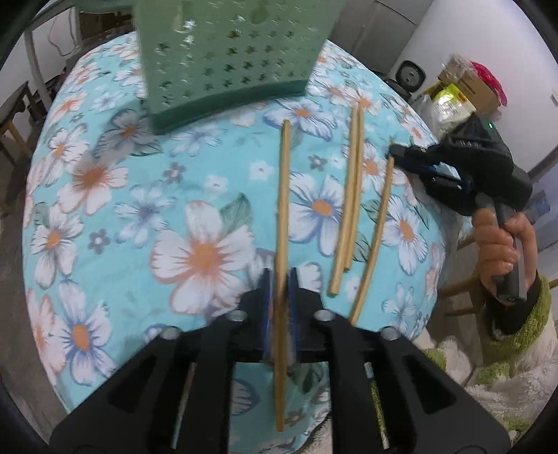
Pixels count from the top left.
Does the camera see the green star-punched plastic holder at [227, 59] from a shorter distance than the spot at [446, 132]? yes
Does the camera see the spot at [416, 163] from a shorter distance than the spot at [173, 253]? no
How far does the camera sit from the floral-clothed desk at [122, 210]? About 4.8 inches.
Please tell me the depth of the spot at [220, 307] as seen from the camera. Looks like 4.5 inches.
